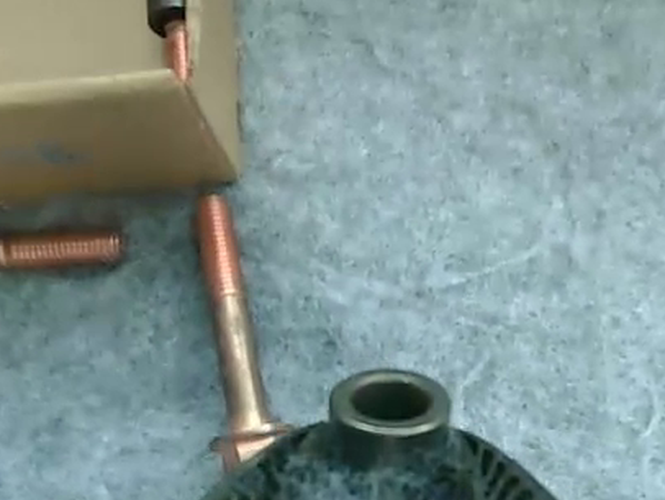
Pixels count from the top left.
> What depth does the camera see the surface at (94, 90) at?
0.167 m.
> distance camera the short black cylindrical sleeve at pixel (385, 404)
0.115 m.
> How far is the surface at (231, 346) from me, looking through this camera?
0.192 m.
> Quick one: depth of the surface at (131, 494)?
0.193 m.
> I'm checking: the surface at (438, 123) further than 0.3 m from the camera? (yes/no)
No.
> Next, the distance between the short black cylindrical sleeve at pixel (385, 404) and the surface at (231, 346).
0.084 m.
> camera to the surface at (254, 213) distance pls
0.211 m.
